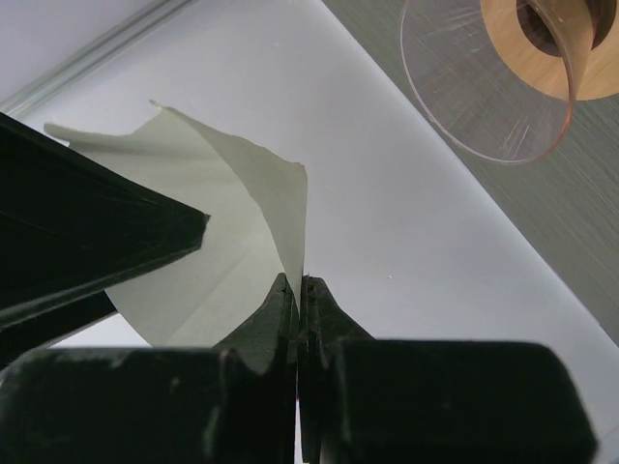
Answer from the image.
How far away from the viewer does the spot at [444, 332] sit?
approximately 68.6 centimetres
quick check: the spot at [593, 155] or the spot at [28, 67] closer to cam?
the spot at [593, 155]
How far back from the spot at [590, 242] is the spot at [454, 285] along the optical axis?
approximately 15.9 centimetres
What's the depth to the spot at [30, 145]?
approximately 10.8 centimetres
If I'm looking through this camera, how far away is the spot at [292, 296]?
approximately 11.3 centimetres
